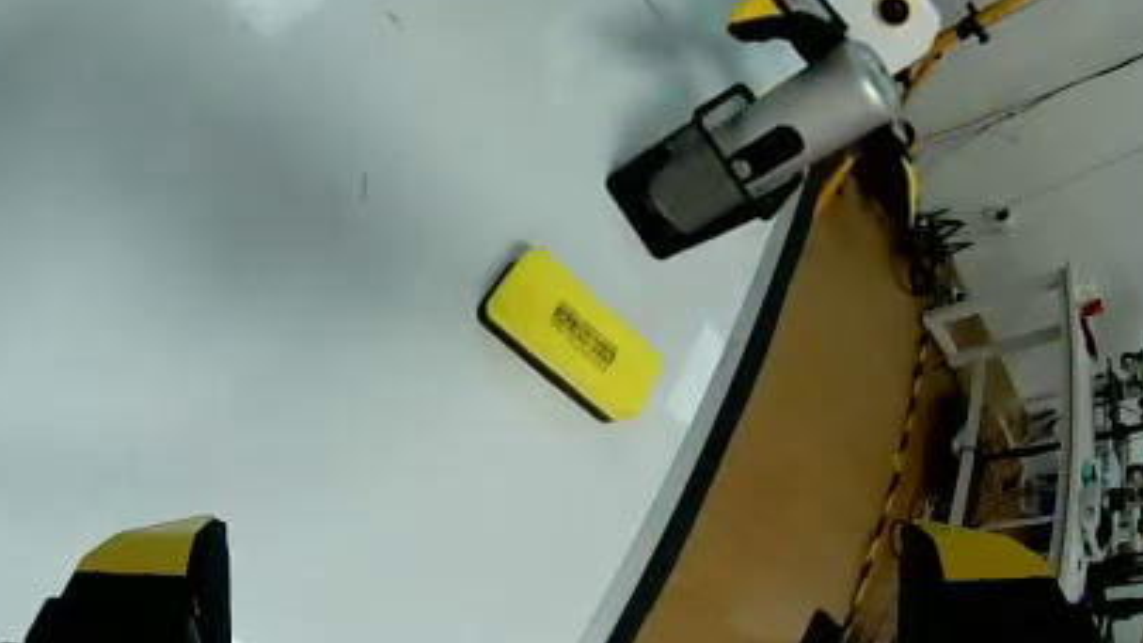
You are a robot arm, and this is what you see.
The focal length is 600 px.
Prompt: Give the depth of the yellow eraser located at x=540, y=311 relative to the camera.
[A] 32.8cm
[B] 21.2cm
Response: A

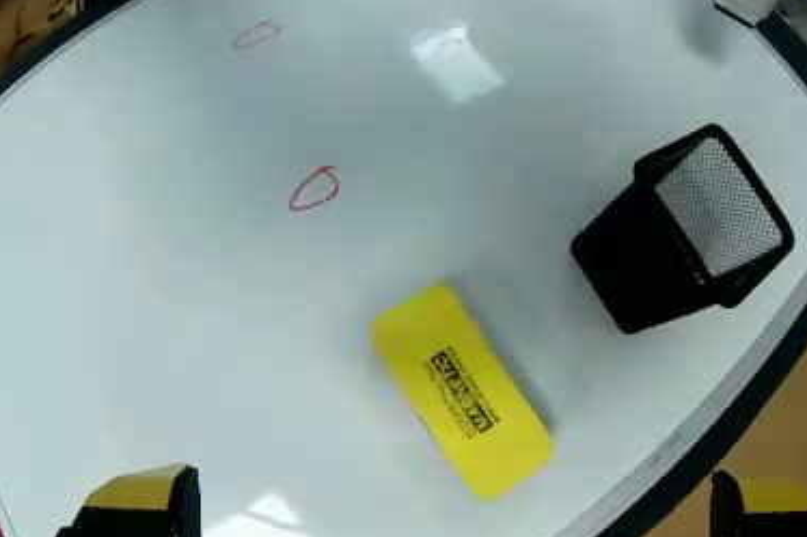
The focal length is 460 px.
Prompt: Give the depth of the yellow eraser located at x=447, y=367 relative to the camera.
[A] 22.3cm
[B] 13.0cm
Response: A

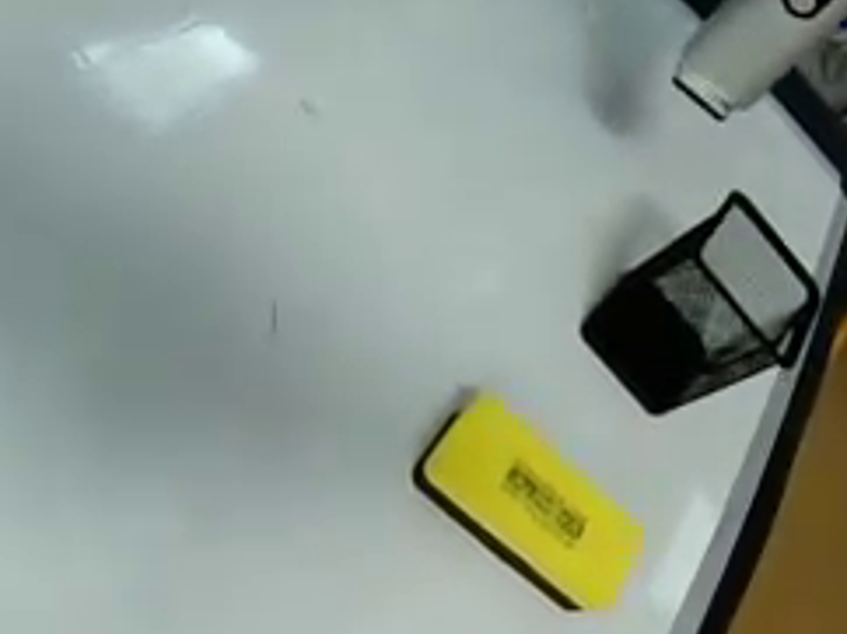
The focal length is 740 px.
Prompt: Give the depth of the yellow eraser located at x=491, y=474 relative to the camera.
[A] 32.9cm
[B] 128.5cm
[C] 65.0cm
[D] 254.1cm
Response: A

